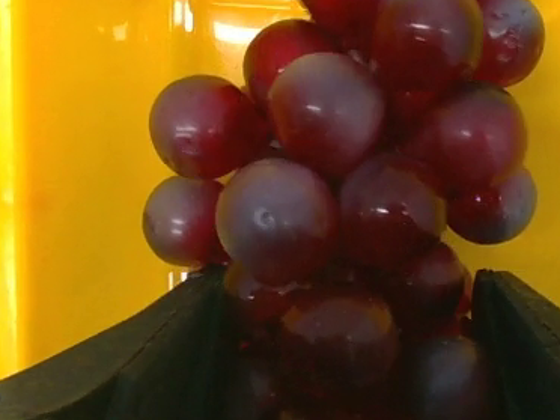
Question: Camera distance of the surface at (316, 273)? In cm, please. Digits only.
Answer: 11.8

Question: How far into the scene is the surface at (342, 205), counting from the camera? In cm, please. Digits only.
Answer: 11.6

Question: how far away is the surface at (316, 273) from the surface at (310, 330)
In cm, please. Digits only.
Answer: 1.3

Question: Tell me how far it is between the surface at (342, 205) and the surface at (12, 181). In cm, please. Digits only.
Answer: 5.6

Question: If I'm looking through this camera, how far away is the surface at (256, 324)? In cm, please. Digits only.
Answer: 12.1

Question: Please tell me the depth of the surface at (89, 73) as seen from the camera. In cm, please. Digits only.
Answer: 13.4

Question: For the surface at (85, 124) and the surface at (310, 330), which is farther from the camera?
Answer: surface at (85, 124)

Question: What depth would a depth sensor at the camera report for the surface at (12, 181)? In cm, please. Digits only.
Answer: 11.6

